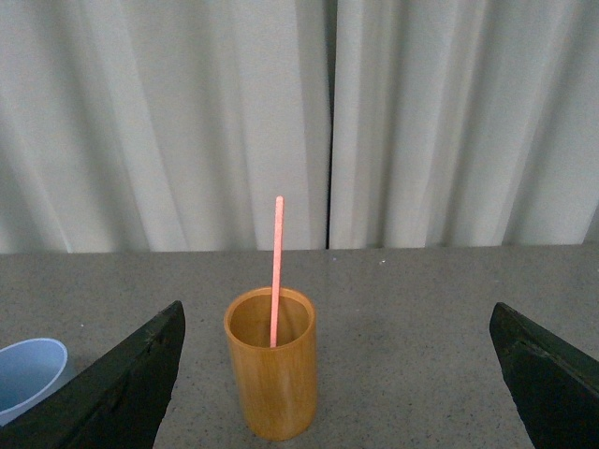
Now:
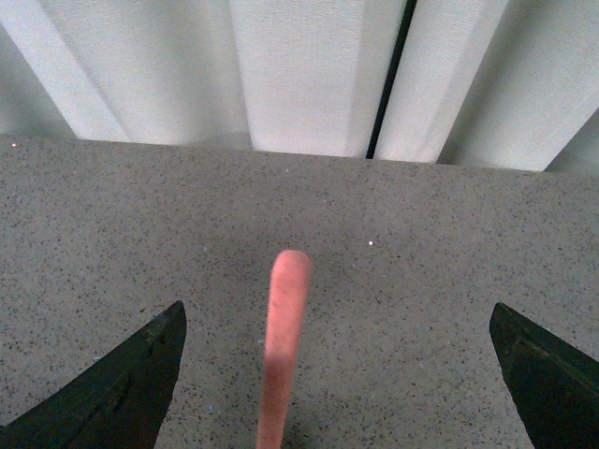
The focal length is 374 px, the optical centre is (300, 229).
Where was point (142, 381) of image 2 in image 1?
on the gripper
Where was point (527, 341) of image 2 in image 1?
on the gripper
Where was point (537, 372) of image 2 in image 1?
on the gripper
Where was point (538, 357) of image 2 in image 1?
on the gripper
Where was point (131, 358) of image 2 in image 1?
on the gripper
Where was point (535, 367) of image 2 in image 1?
on the gripper
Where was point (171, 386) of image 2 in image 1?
on the gripper
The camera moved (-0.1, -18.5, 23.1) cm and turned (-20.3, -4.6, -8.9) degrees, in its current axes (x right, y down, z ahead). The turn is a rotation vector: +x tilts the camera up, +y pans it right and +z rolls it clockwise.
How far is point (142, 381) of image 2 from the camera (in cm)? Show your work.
Same point in image 1: it moves with the camera, so can't triangulate
Estimated depth ≈ 7.7 cm
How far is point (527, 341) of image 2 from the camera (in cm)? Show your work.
Same point in image 1: it moves with the camera, so can't triangulate
Estimated depth ≈ 8.4 cm
